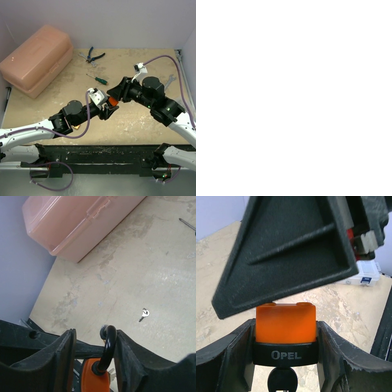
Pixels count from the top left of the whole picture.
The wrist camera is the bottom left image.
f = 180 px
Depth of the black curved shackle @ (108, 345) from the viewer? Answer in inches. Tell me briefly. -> In camera coordinates, the black curved shackle @ (108, 345) has a depth of 4.7 inches.
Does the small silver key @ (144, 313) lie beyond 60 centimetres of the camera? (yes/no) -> No.
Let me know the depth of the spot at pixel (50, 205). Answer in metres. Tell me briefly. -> In camera coordinates, the spot at pixel (50, 205) has a depth of 0.480 metres.
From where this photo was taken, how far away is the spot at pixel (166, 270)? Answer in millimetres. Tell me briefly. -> The depth of the spot at pixel (166, 270) is 441 millimetres.
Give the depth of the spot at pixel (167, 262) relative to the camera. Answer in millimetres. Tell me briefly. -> The distance from the camera to the spot at pixel (167, 262) is 447 millimetres.
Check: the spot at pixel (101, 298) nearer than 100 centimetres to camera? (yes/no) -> Yes.
